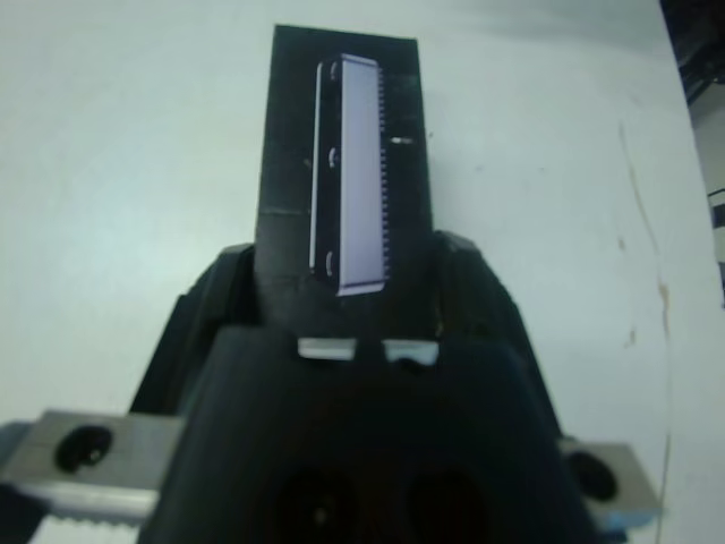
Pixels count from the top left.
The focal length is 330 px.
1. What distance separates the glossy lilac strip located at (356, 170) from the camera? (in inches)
~4.1 in
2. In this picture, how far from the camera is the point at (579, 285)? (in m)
~0.169 m
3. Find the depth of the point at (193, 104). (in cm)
~17.5 cm
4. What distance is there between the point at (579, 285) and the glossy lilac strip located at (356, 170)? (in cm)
~13.8 cm
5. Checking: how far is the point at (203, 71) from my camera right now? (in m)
~0.180 m
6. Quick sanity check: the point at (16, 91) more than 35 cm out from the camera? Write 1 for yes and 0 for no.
0
